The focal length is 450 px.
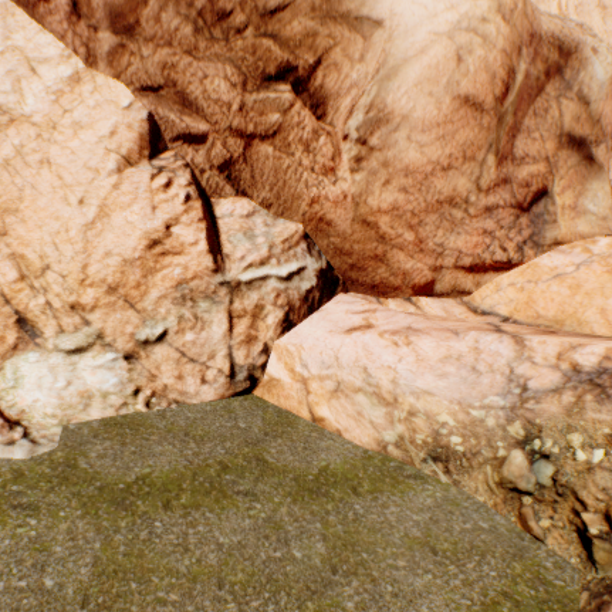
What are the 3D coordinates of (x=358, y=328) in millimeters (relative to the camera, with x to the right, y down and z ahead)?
(1096, 543, 10019)

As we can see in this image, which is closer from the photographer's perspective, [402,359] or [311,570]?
[311,570]

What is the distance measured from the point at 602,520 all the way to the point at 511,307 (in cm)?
578

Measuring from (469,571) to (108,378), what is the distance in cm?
661

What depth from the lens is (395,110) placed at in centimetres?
1018

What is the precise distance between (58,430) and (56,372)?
49.0 inches

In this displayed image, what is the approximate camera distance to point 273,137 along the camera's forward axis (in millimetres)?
10338

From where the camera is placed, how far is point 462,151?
34.4ft

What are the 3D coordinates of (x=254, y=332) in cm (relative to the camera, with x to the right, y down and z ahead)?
(-111, 61, 956)

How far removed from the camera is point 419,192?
10.7 m

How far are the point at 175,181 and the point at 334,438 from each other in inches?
251

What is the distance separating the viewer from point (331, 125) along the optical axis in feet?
33.8

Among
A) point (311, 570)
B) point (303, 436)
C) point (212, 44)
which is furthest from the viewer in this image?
point (212, 44)

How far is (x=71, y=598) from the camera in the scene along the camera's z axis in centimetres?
435

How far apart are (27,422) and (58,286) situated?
108 inches

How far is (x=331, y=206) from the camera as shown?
429 inches

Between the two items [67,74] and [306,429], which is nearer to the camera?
[306,429]

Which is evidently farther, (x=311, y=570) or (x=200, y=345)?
(x=200, y=345)

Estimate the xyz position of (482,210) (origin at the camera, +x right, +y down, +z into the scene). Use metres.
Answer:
(3.91, -2.06, 11.07)

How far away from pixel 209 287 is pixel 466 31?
7111 mm

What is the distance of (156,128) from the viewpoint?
10.5m

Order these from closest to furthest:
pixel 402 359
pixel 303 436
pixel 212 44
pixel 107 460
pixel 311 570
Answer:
pixel 311 570, pixel 107 460, pixel 303 436, pixel 402 359, pixel 212 44

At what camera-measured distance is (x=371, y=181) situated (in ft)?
34.7
